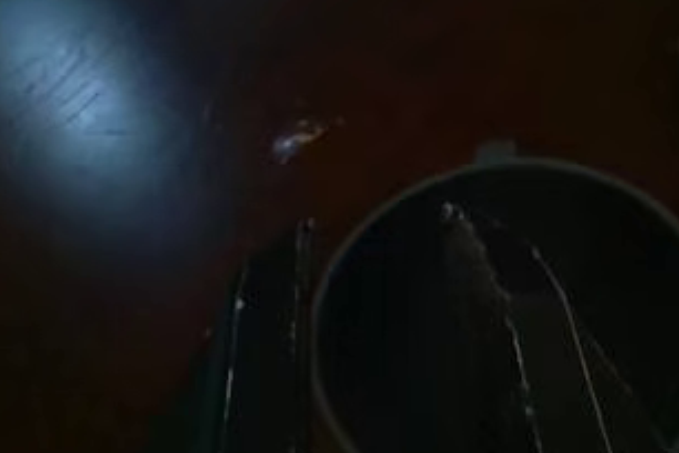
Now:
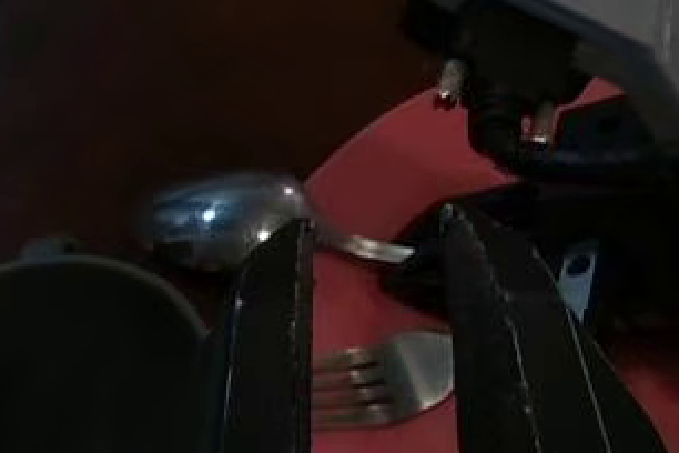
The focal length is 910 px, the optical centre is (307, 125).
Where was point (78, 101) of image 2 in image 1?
[465, 25]
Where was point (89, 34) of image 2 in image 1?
out of view
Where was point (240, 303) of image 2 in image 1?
on the gripper
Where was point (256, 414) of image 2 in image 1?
on the gripper
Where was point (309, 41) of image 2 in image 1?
out of view
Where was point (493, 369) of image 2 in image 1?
on the gripper
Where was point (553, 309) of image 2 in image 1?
on the gripper
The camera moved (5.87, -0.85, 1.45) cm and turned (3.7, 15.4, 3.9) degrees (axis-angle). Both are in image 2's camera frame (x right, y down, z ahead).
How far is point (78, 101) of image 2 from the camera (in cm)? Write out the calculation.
Match in image 1: (465, 25)
Lens distortion: small
Without the rotation = (465, 25) rotated by (-3.7, -15.4, -3.9) degrees = (213, 83)
Shift in x = 213 − 78 = 135 px
Pixels from centre = 213 − 307 = -94 px
Depth = (focal length × move right − pixels from centre × move ahead) ÷ shift = (910 × 5.87 − (-94) × 1.45) ÷ 135 = (5341.7 − (-136.3)) ÷ 135 = 5478 ÷ 135 = 40.6 cm
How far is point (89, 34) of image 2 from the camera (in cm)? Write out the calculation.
Match in image 1: out of view, so can't triangulate
Depth by eye ≈ 43.8 cm
